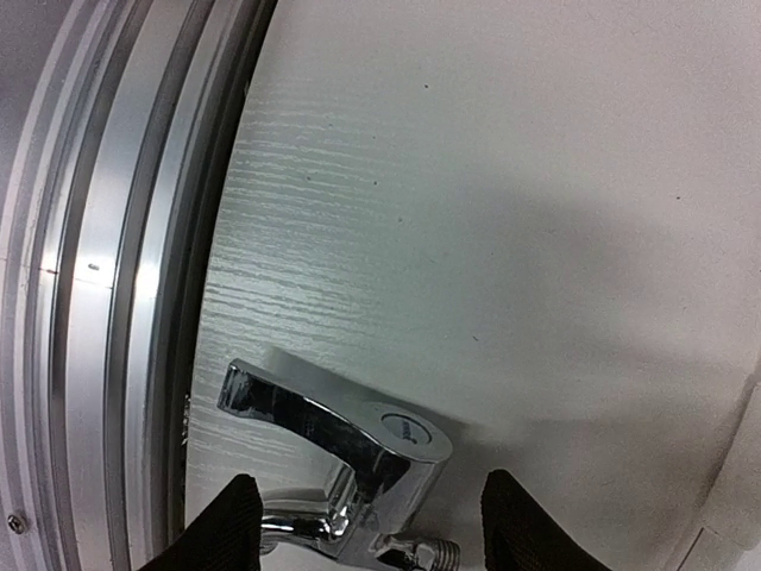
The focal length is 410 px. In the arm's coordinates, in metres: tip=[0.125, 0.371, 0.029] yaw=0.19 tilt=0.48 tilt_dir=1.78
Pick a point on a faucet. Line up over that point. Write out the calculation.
Faucet: pixel (392, 452)
Going straight down, the gripper lands at: (380, 484)
Offset right in the picture ~ 0.003 m
Offset up in the picture ~ 0.010 m
Picture right, in the arm's axes = (cos(yaw), sin(yaw)) = (cos(0.19), sin(0.19)) = (0.982, 0.189)
Picture up, in the arm's axes = (-sin(yaw), cos(yaw)) = (-0.189, 0.982)
Move = offset right * picture right + offset up * picture up = 0.003 * (0.982, 0.189) + 0.010 * (-0.189, 0.982) = (0.001, 0.010) m
Goal = tip + move = (0.125, 0.371) + (0.001, 0.010) = (0.126, 0.381) m
Distance to move = sqrt(0.001**2 + 0.010**2) = 0.010 m
Lined up before the move (within 0.02 m)? 0.010 < 0.02, so yes
